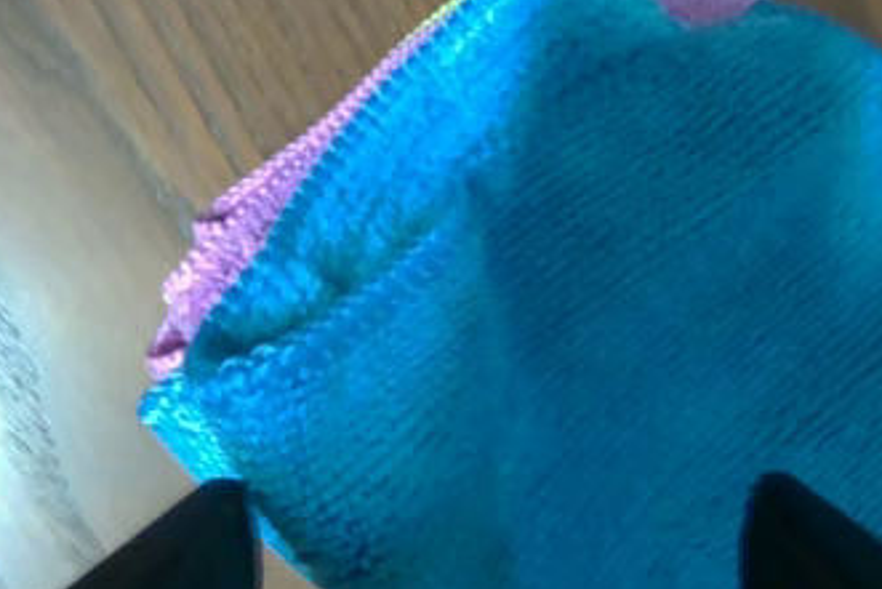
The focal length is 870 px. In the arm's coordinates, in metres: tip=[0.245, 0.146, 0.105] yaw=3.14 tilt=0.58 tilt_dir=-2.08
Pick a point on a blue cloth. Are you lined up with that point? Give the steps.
Blue cloth: pixel (632, 283)
Spot straight below the gripper: (423, 465)
Error right in the picture ≈ 0.032 m
Error up in the picture ≈ 0.024 m
Picture right, in the arm's axes = (cos(yaw), sin(yaw)) = (cos(3.14), sin(3.14)) = (-1.000, 0.002)
Picture up, in the arm's axes = (-sin(yaw), cos(yaw)) = (-0.002, -1.000)
Move = error right * picture right + error up * picture up = 0.032 * (-1.000, 0.002) + 0.024 * (-0.002, -1.000) = (-0.032, -0.024) m
New position = tip + move = (0.245, 0.146) + (-0.032, -0.024) = (0.213, 0.122) m
Length of the move = sqrt((-0.032)^2 + (-0.024)^2) = 0.040 m
Lined up (within 0.02 m)? 0.040 >= 0.02, so no
